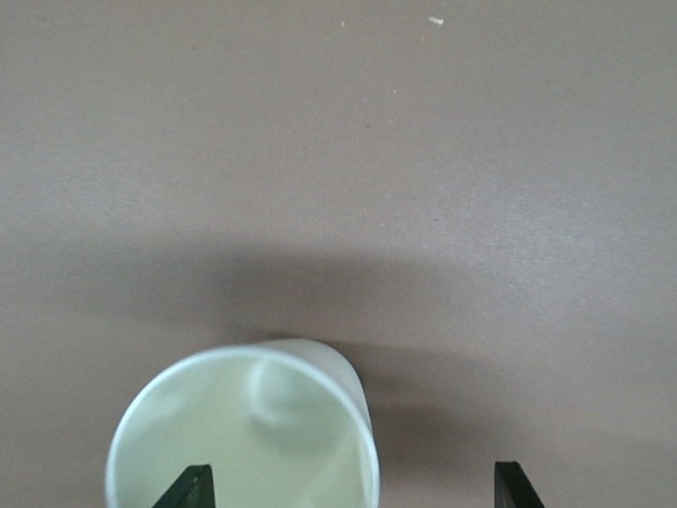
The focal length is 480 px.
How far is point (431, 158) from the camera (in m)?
0.204
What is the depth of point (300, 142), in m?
0.206
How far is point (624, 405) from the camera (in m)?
0.206
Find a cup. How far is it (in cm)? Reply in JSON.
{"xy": [275, 412], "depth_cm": 21.2}
